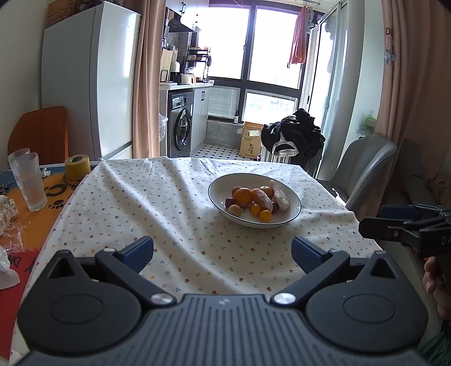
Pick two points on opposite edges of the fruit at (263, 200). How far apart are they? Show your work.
Real size ≈ 6.3 cm
Endpoints: (251, 190), (272, 208)
Size in the image = √((272 - 251)² + (208 - 190)²) = 28 px
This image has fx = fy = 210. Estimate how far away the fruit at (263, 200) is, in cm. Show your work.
Depth = focal length × real size / size in the image = 210 × 6.3 / 28 = 47.2 cm
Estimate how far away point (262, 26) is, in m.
2.225
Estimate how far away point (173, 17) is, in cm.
135.5
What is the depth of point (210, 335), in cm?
4.4
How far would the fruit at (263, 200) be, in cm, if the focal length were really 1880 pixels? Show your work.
Depth = focal length × real size / size in the image = 1880 × 6.3 / 28 = 423.0 cm
